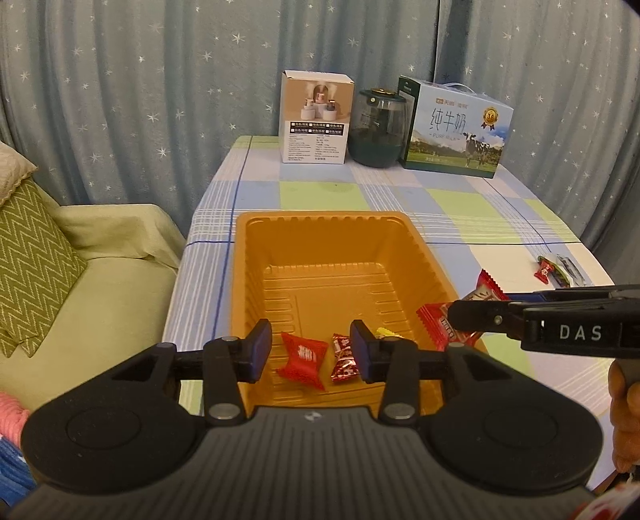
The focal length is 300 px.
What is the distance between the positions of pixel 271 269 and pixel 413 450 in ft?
1.09

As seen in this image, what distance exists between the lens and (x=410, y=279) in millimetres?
339

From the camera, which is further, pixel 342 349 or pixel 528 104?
pixel 528 104

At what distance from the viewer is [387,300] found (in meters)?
0.35

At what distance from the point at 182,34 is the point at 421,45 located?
0.62 metres

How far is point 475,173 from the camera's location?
0.67 meters

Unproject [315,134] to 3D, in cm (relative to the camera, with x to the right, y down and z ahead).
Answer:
(0.5, -24.4, 58.0)

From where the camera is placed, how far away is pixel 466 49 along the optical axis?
60.3 centimetres

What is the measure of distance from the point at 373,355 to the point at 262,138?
71.8 centimetres

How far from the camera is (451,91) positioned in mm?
535

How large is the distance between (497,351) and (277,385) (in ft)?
0.85

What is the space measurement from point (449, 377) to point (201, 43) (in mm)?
850

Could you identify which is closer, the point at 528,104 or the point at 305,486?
the point at 305,486

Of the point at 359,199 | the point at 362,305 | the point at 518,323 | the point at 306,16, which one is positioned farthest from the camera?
the point at 306,16

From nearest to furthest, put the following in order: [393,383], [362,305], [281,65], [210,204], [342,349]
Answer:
[393,383] → [342,349] → [362,305] → [210,204] → [281,65]

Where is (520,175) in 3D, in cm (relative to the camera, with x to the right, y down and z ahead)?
(77.8, -29.3, 89.7)

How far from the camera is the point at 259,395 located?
21.5cm

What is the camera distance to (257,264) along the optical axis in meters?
0.34

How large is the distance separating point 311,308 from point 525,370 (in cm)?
27.8

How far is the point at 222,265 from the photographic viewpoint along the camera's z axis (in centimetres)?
37.3

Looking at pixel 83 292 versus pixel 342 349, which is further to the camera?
pixel 83 292

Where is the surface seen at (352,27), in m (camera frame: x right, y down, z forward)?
(0.109, -0.623, 0.649)

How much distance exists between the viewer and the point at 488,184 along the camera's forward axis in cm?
65.0
